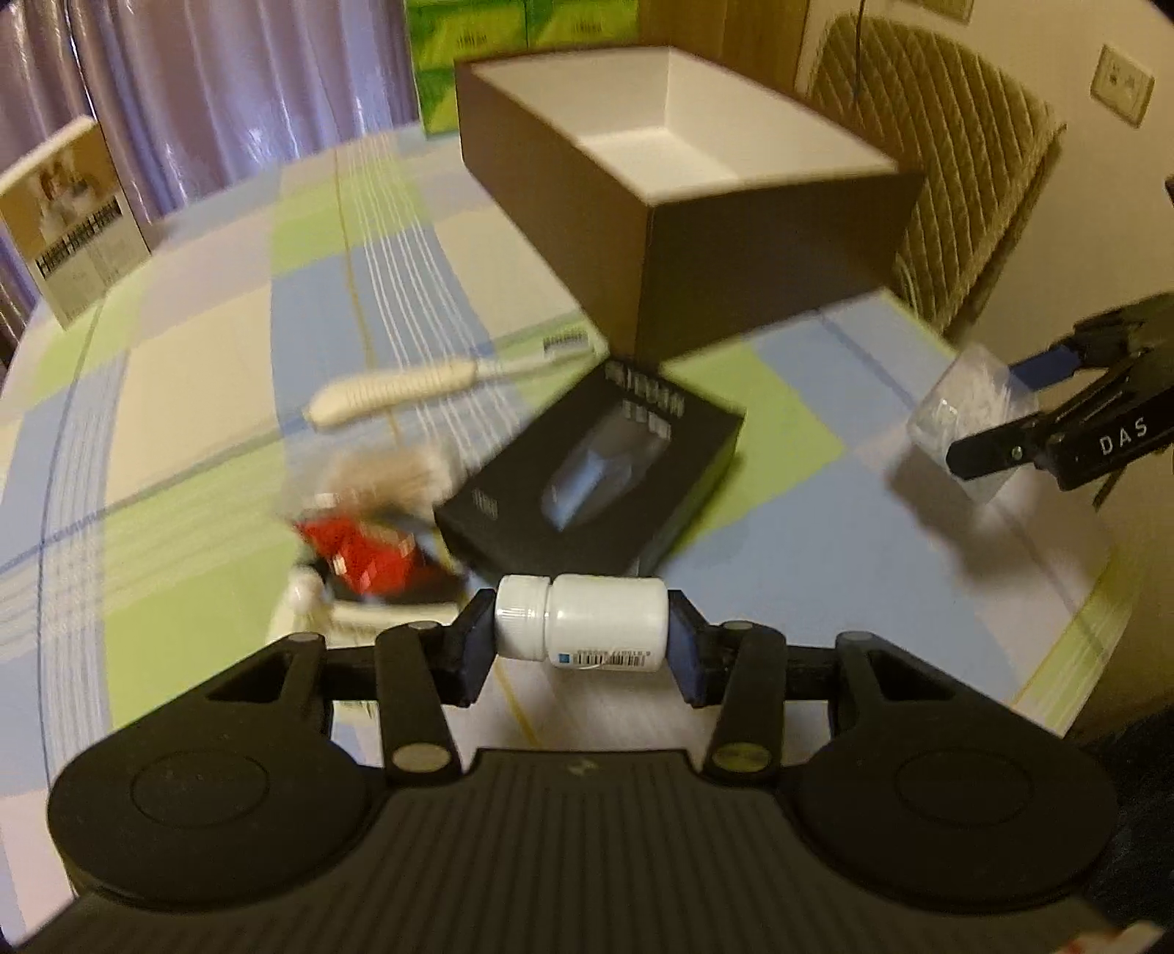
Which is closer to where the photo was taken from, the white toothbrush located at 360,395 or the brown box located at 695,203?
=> brown box
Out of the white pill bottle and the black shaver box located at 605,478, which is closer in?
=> white pill bottle
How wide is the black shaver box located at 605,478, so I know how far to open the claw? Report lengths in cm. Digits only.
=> 8.3
